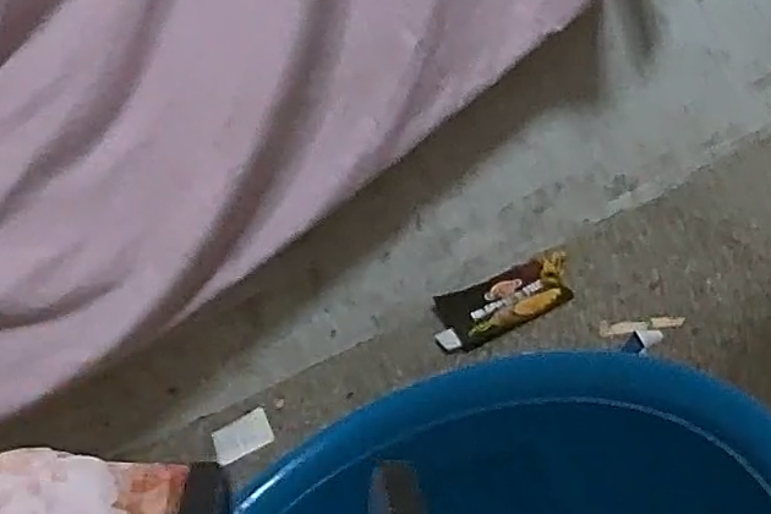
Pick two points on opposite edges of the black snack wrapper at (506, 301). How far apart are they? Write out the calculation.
True size ≈ 21.9 cm
Endpoints: (437, 330), (564, 278)
Size in pixels = √((564 - 437)² + (330 - 278)²) = 137 px
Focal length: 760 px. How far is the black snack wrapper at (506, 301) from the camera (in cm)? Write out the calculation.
Distance = focal length · true size / size in pixels = 760 · 21.9 / 137 = 121.5 cm
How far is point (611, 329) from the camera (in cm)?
98.6
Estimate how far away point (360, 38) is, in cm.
96.7
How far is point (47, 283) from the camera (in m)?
1.044
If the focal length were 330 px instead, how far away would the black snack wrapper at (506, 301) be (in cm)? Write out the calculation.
Distance = focal length · true size / size in pixels = 330 · 21.9 / 137 = 52.8 cm
